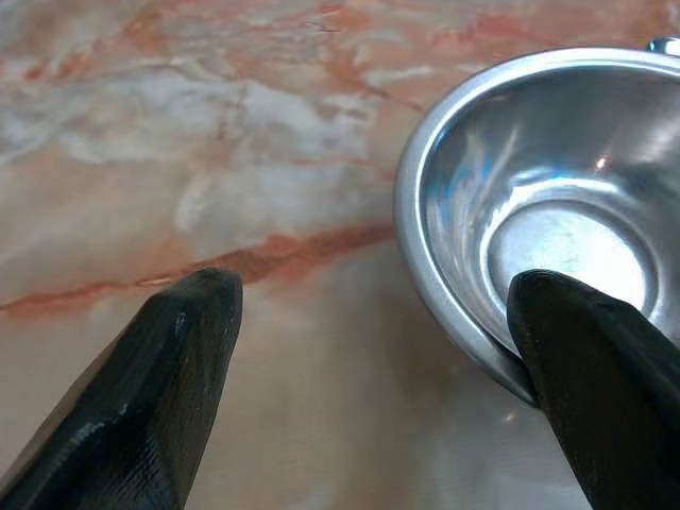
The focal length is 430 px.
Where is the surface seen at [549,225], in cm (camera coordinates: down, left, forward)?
(-1.1, -7.5, 15.5)

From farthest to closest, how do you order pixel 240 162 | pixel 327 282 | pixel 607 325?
pixel 240 162 → pixel 327 282 → pixel 607 325

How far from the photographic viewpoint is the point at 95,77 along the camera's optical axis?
0.237 m

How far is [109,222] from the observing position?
0.176 metres

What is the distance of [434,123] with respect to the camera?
0.405ft

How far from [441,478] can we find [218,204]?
128mm

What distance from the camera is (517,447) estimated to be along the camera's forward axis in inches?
4.70

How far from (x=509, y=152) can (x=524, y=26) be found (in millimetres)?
143

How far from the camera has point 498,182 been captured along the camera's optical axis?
0.149 meters

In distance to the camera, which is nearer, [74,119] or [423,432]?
[423,432]

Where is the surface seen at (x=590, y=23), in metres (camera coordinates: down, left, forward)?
(-0.130, -0.138, 0.240)

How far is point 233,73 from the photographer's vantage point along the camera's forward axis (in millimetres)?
229

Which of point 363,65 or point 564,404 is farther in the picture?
point 363,65

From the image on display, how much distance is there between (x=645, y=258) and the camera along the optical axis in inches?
5.78

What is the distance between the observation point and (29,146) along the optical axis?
8.15 inches

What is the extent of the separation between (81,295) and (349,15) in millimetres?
212

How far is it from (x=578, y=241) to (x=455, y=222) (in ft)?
0.161

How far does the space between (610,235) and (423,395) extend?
0.089m

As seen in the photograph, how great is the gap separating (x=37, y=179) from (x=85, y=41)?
0.118 meters

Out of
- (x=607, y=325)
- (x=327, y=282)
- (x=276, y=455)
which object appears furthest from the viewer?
(x=327, y=282)

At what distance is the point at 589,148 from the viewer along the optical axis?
146 millimetres

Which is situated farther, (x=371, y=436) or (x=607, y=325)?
(x=371, y=436)

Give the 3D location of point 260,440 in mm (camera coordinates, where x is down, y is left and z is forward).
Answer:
(53, 24, 124)
